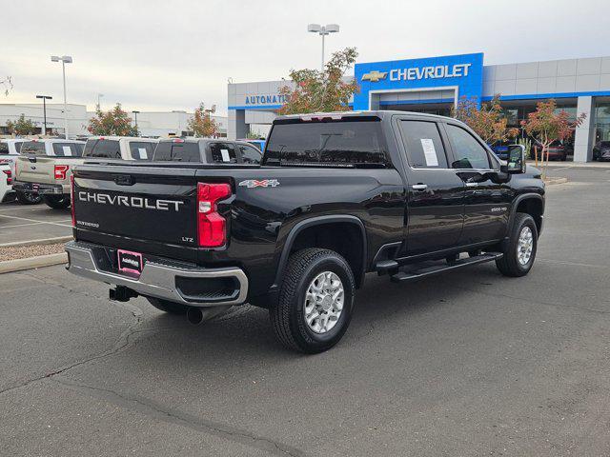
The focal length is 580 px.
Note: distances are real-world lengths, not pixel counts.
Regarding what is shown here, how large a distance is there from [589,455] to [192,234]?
280 centimetres

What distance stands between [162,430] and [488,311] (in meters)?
3.73

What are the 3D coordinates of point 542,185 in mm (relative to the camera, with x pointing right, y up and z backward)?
(3229, 589, -7863)

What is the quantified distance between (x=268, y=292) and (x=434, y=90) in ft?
150

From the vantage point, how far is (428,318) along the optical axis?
18.9 feet

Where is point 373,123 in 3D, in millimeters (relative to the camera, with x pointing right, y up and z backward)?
(657, 1016, -5586)

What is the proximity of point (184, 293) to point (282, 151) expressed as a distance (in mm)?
2613

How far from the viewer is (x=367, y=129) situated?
5637 millimetres

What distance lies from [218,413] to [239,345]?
1291mm

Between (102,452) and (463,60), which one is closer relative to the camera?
(102,452)

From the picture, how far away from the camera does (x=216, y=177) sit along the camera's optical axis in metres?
3.98

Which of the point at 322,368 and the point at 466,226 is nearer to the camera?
the point at 322,368

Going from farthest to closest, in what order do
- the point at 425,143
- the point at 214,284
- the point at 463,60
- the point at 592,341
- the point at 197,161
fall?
the point at 463,60 > the point at 197,161 > the point at 425,143 > the point at 592,341 > the point at 214,284

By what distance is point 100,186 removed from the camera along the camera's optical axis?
4691 mm

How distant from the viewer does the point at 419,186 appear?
564 centimetres

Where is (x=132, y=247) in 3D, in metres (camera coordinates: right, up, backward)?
(-1.33, -0.14, -4.48)

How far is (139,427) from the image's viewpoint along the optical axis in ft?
11.6

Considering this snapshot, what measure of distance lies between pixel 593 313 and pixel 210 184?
13.9 feet

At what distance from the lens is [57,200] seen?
14602mm

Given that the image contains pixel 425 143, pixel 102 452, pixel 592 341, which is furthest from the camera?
pixel 425 143

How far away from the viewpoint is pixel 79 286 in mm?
6961

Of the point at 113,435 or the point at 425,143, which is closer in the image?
the point at 113,435

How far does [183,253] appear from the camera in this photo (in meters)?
4.14
